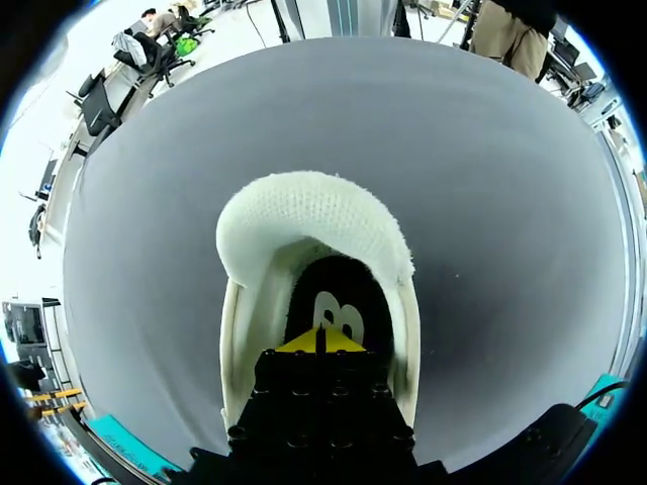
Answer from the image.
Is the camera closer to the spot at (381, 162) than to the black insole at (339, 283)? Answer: No
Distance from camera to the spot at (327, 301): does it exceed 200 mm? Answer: No
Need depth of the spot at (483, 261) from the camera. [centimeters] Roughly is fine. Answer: About 14 cm
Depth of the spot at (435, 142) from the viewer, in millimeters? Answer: About 156 mm
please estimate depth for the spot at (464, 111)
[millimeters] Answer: About 157 mm
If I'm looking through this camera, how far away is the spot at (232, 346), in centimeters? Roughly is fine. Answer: About 7 cm
